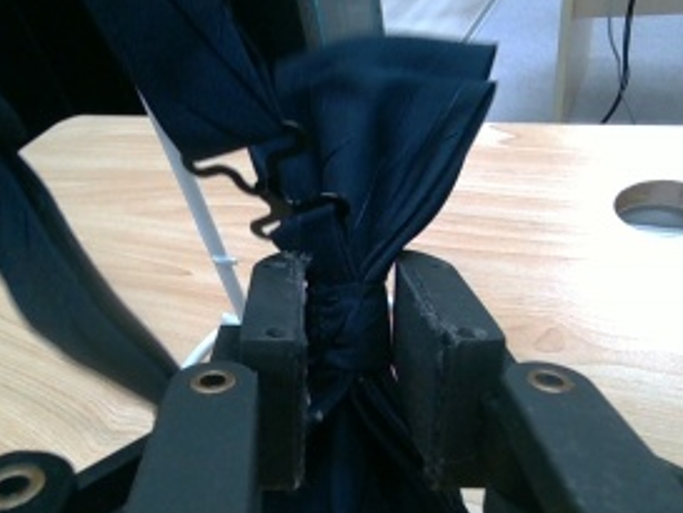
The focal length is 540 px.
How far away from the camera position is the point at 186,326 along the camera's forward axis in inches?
11.41

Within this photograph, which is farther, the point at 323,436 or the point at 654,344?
the point at 654,344

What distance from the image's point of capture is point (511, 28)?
2.104 meters

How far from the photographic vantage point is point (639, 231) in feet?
0.940

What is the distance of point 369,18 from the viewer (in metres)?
1.856

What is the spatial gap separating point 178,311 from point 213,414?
0.817 feet

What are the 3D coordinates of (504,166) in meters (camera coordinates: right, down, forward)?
(0.101, -0.056, 0.350)

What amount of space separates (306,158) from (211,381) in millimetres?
55

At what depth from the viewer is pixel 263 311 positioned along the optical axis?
8.4 cm

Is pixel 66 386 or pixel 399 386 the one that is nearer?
pixel 399 386

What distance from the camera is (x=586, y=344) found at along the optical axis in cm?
24.0

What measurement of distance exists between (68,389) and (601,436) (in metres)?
0.274

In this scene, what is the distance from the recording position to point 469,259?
29.2 cm

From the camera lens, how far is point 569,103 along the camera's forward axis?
1.502 m

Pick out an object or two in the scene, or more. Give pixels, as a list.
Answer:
- dark navy bow tie (366, 158)

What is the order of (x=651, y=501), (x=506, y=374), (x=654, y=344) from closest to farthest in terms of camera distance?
(x=651, y=501) < (x=506, y=374) < (x=654, y=344)

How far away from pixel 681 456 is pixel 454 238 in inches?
5.81

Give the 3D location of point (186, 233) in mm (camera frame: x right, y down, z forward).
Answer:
(-104, -15, 356)
